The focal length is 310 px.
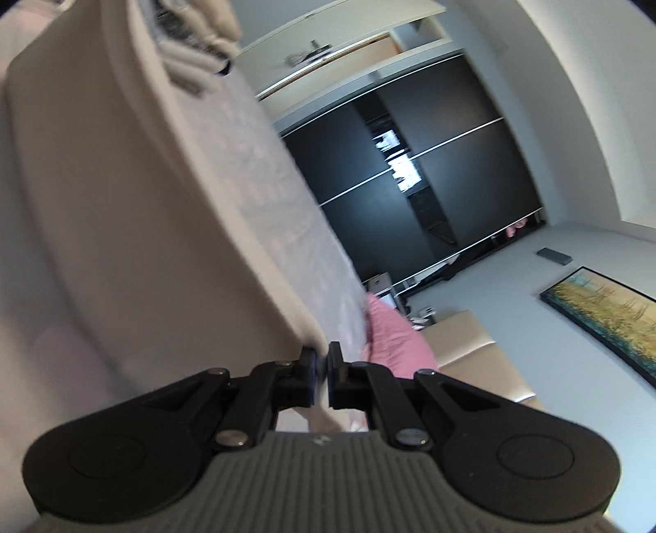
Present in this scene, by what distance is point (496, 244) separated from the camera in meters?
2.54

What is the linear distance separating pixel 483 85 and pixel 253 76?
2019mm

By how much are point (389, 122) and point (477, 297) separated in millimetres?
1598

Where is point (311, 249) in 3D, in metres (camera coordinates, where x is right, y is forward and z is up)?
(-0.041, 1.033, 0.089)

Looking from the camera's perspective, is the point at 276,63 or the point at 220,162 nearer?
the point at 220,162

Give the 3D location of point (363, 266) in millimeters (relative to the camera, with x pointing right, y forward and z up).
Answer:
(340, 2667, 84)

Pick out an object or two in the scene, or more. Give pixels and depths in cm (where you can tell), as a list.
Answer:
- cream garment [122, 197]
- wardrobe [431, 184]: 244.0 cm
- pink pillow [390, 340]: 108.4 cm
- framed painting [606, 311]

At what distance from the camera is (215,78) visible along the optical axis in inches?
26.53

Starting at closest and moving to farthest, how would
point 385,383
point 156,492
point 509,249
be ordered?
point 156,492
point 385,383
point 509,249

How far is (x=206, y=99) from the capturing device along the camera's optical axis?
2.292ft

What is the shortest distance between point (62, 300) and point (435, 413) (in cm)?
23.1

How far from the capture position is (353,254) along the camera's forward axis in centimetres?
265.1

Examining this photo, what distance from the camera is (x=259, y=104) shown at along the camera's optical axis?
1406mm

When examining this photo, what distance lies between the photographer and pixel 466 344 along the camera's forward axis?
4.794 ft

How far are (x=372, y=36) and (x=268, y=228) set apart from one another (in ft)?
7.05

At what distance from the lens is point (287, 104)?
2.35m

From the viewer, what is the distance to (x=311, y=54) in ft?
6.14

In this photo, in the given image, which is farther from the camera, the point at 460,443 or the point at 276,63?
the point at 276,63
